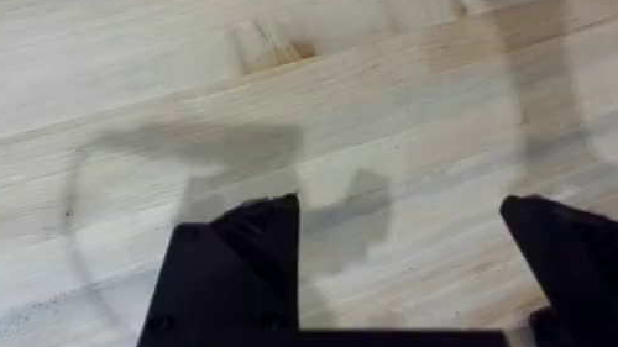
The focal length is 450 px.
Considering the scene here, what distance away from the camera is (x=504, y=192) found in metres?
0.471

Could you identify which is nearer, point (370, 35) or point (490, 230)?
point (370, 35)

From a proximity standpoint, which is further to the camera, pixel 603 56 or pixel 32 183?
pixel 603 56

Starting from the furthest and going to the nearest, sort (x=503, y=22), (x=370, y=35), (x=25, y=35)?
1. (x=503, y=22)
2. (x=370, y=35)
3. (x=25, y=35)

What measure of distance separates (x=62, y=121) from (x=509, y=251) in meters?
0.447

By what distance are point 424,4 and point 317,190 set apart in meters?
0.213

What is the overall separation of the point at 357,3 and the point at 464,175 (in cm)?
20.2

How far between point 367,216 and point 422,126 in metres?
0.105

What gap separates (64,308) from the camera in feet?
1.243

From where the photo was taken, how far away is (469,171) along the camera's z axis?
1.517 feet

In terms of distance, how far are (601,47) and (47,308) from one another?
1.986 feet

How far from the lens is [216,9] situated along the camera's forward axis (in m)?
0.401

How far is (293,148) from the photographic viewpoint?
0.421 metres

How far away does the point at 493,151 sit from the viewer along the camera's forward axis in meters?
0.468

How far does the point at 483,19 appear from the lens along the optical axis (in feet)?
1.515

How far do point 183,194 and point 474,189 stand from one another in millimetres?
288

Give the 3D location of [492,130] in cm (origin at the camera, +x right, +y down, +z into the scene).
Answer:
(18.9, -4.5, 46.7)

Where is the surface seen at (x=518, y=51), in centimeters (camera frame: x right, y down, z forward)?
(21.7, -12.7, 47.2)

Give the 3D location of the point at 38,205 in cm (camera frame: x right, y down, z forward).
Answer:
(-22.6, 2.7, 37.2)

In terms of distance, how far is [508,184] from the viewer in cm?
47.3

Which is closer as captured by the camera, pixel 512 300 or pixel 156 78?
pixel 156 78

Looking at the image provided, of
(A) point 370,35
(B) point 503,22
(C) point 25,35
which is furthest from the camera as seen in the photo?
(B) point 503,22

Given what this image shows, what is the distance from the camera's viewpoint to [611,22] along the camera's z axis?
19.56 inches
